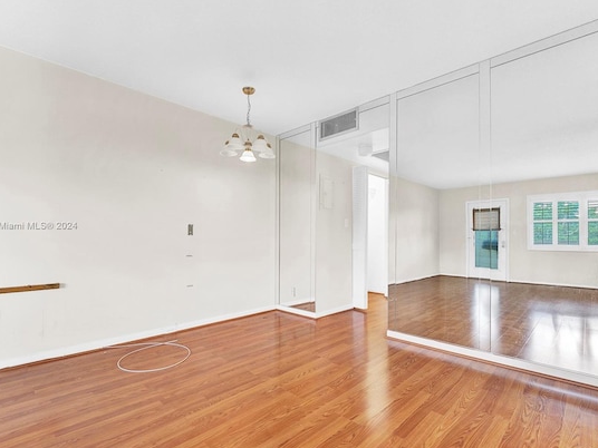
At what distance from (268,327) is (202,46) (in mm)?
3242

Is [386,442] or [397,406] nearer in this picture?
[386,442]

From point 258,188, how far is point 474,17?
10.7 ft

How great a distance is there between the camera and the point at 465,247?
3.24 m

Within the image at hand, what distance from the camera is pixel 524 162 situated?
2871mm

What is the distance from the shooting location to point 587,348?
2.56m

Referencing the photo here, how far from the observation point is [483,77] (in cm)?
306

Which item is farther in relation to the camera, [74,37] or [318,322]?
[318,322]

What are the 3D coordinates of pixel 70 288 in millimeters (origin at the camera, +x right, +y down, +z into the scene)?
(-2229, 625, 3021)

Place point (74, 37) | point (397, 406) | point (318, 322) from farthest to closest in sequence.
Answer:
1. point (318, 322)
2. point (74, 37)
3. point (397, 406)

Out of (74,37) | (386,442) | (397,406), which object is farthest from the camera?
(74,37)

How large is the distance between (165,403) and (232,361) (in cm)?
83

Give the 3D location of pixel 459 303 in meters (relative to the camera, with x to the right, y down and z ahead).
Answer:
(1.66, 0.83, 3.32)

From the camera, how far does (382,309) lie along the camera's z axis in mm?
5105

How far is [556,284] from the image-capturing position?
2.74 metres

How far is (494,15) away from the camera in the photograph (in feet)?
7.95

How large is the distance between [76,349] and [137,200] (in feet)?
5.30

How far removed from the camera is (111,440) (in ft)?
5.90

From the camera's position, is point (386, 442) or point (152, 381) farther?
point (152, 381)

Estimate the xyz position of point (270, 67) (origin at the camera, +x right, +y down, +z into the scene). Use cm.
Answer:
(-28, -154, 310)

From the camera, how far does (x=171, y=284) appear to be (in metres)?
3.76

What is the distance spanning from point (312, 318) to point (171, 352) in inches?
81.2

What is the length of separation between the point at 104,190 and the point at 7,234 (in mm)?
887
